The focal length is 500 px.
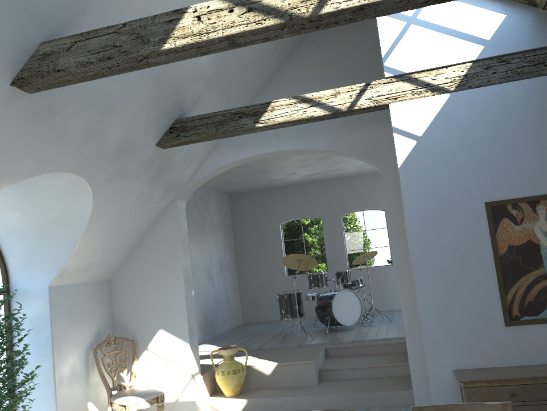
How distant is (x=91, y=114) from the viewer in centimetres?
406

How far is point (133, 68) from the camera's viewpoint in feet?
10.5

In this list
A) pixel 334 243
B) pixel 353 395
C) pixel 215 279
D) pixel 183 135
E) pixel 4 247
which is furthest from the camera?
pixel 334 243

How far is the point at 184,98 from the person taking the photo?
4979 mm

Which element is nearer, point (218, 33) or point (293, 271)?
point (218, 33)

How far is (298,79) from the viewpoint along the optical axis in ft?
20.2

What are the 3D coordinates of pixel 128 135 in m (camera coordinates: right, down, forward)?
(-1.34, -0.65, 4.66)

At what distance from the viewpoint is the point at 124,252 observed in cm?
632

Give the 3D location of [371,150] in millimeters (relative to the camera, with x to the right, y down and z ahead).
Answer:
(1138, -635, 5857)

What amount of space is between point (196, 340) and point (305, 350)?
5.75ft

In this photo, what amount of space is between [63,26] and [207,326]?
7047 millimetres

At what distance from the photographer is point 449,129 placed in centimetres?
444

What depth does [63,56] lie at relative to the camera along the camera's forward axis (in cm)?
315

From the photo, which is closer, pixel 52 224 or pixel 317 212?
pixel 52 224

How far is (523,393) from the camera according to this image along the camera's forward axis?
3.83 meters

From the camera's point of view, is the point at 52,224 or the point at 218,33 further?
the point at 52,224

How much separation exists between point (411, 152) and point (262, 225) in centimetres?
717

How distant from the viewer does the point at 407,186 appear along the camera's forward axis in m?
4.49

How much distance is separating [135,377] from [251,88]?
3774 mm

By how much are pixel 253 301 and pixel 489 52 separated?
8129 millimetres

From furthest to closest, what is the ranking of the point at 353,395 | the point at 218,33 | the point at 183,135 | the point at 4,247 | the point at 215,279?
1. the point at 215,279
2. the point at 353,395
3. the point at 4,247
4. the point at 183,135
5. the point at 218,33

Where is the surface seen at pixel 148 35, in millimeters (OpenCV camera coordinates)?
(-746, -1015, 3019)

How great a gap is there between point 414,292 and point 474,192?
167 cm
